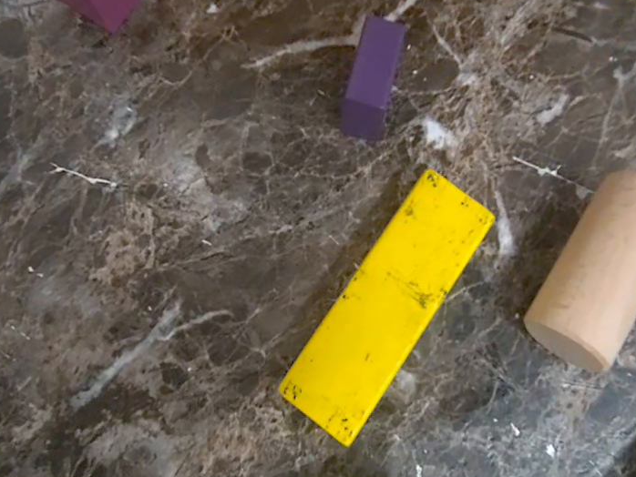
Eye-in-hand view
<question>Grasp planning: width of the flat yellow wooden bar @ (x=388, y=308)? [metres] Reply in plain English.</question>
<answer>From the image, the width of the flat yellow wooden bar @ (x=388, y=308) is estimated at 0.03 m.</answer>
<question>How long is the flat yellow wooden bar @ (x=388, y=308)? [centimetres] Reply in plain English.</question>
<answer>Measured along its longest side, the flat yellow wooden bar @ (x=388, y=308) is about 9 cm.</answer>
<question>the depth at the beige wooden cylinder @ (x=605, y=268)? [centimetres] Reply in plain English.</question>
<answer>Measured from the camera, the beige wooden cylinder @ (x=605, y=268) is 20 cm away.</answer>
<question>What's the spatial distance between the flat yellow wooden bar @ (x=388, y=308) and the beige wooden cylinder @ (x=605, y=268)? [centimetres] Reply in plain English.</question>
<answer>The distance from the flat yellow wooden bar @ (x=388, y=308) to the beige wooden cylinder @ (x=605, y=268) is 7 cm.</answer>
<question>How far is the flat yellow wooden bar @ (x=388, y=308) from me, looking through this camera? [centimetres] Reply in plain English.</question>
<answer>The flat yellow wooden bar @ (x=388, y=308) has a depth from the camera of 21 cm.</answer>
